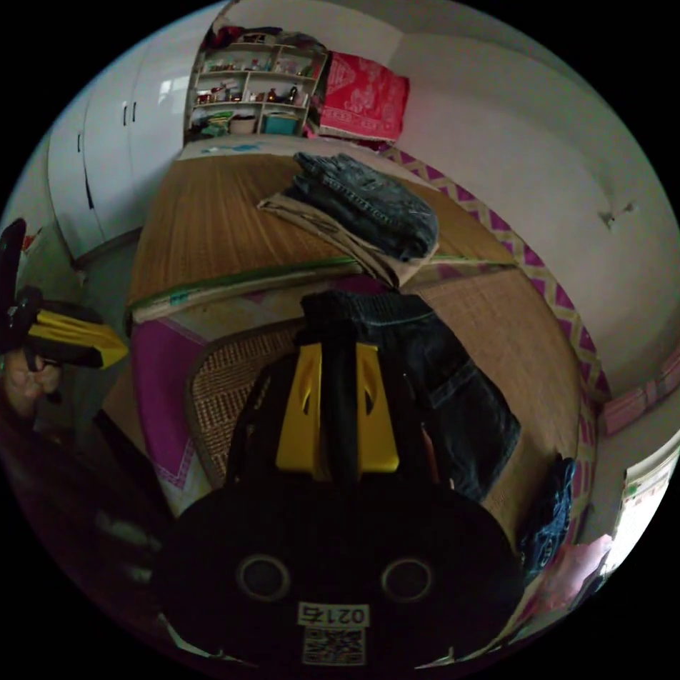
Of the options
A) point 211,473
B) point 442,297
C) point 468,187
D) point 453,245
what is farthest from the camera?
point 468,187

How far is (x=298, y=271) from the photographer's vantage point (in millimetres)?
418

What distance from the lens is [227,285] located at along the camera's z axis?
34.7cm

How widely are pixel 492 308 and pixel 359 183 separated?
2.200 feet

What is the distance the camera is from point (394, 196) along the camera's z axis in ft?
1.556

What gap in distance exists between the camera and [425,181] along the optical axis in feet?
6.158

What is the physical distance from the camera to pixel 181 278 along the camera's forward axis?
32.3cm

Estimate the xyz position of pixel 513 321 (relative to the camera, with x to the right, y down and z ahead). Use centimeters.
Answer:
(78.8, -9.2, 71.8)

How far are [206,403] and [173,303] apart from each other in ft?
0.668

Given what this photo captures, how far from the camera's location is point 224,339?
29.6 centimetres

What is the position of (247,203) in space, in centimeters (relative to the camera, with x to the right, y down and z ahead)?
(-28.8, -42.6, 51.4)

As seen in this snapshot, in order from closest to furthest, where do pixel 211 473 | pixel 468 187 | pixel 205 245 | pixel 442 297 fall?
pixel 211 473 < pixel 205 245 < pixel 442 297 < pixel 468 187

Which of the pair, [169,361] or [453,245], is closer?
[169,361]

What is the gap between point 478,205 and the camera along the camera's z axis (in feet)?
5.169

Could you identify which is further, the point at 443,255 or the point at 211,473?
the point at 443,255

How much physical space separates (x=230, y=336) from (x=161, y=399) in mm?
151

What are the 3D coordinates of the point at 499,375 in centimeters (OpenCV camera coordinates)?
(47.7, 10.2, 48.9)

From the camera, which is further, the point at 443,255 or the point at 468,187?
the point at 468,187

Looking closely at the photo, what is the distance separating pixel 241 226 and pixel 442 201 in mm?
1795

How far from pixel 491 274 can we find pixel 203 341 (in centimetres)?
125.5

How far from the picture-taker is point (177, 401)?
23.5 cm

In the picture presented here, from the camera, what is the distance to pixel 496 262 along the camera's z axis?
1053 millimetres

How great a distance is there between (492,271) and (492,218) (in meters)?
1.283
